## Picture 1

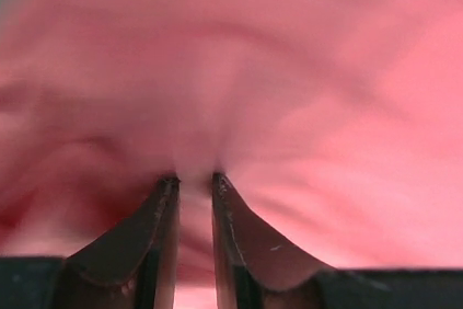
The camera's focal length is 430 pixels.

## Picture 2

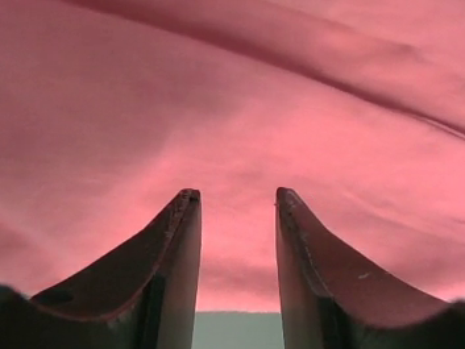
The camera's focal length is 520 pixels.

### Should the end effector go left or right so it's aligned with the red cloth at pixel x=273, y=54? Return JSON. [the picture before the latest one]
{"estimate": "right"}

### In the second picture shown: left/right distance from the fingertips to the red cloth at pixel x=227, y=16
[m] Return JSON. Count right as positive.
{"right_m": -0.003}

